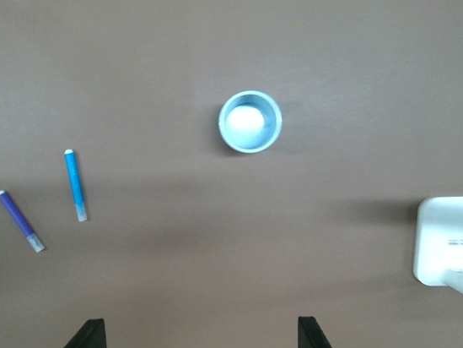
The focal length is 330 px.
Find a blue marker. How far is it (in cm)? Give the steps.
Pixel: (75, 184)
Edge pixels: (68, 150), (83, 220)
Apparent size = sqrt((83 - 68)^2 + (220 - 150)^2) = 72 px
Real size: about 13.2 cm
Depth = focal length * real size / apparent size = 330 * 13.2 / 72 = 60.5 cm
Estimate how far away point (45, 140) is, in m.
0.592
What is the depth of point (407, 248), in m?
0.613
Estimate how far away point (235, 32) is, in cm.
54.7
